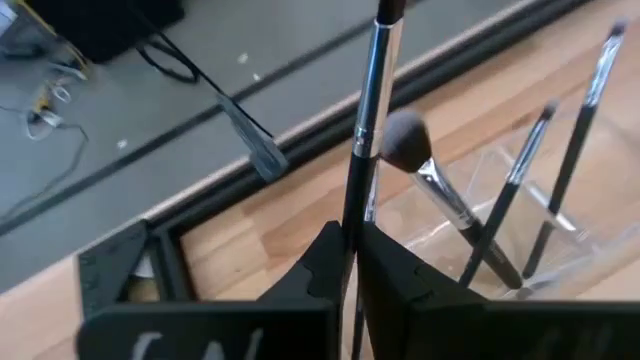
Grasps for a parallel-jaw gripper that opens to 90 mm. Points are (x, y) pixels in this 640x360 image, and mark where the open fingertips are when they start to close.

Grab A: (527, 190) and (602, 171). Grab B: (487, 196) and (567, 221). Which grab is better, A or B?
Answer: A

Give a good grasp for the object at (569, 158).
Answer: [[536, 184], [589, 174]]

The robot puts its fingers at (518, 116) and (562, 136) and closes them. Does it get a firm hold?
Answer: Yes

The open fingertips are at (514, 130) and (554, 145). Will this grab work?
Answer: Yes

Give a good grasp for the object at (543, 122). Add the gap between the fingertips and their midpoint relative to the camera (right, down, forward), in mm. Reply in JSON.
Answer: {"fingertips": [[519, 119], [561, 135]], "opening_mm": 30, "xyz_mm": [164, -42, 242]}

